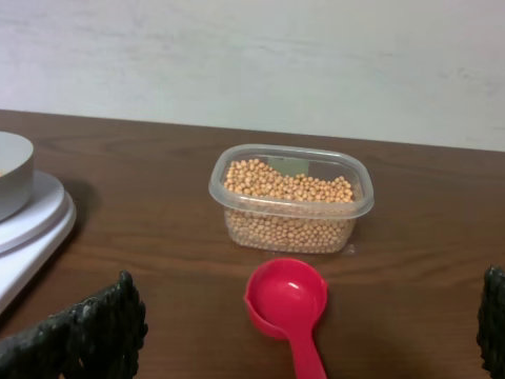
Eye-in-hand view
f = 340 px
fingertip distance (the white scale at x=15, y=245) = 0.308 m
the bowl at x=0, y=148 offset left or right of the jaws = 0.294 m left
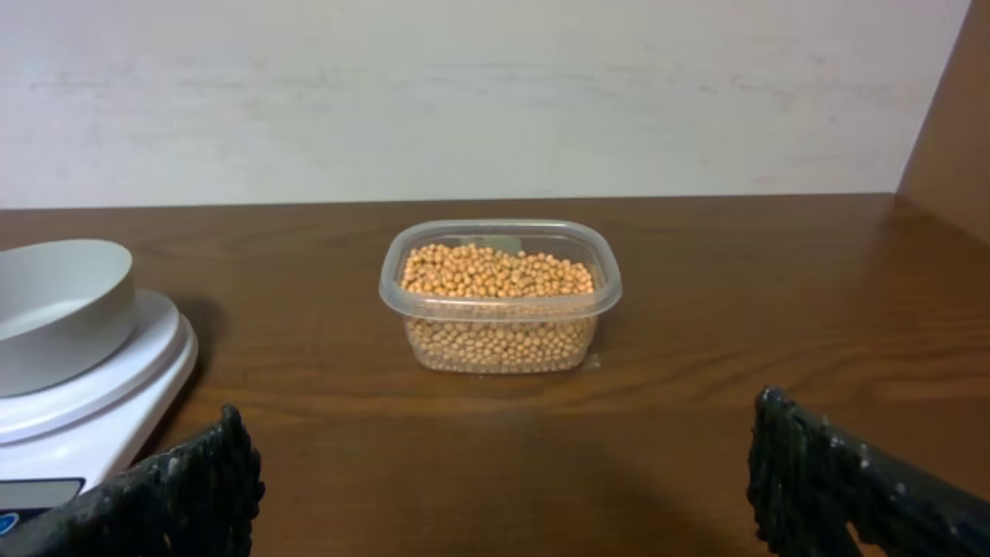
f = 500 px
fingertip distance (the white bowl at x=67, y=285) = 0.390 m
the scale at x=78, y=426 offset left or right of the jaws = 0.236 m left
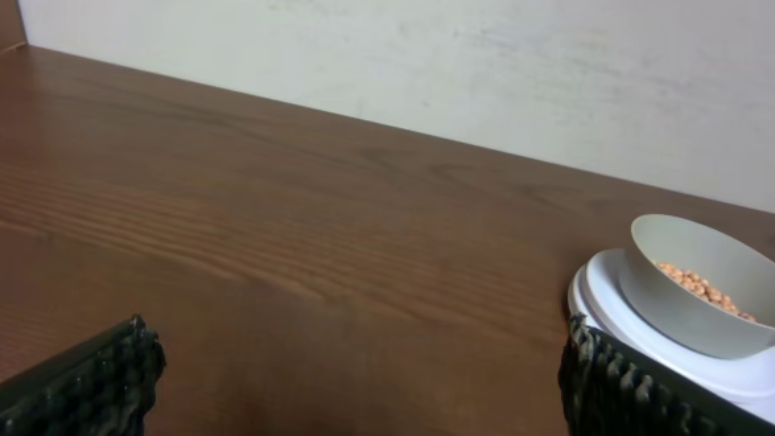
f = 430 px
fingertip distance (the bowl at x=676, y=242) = 0.364 m
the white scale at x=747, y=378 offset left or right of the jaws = 0.257 m right
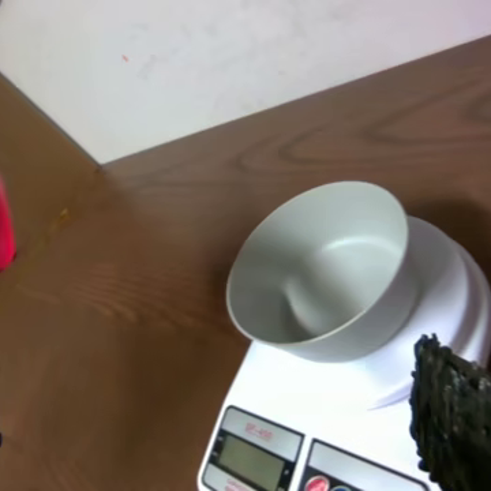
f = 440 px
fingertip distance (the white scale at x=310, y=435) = 0.202 m
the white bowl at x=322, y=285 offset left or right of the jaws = 0.092 m right
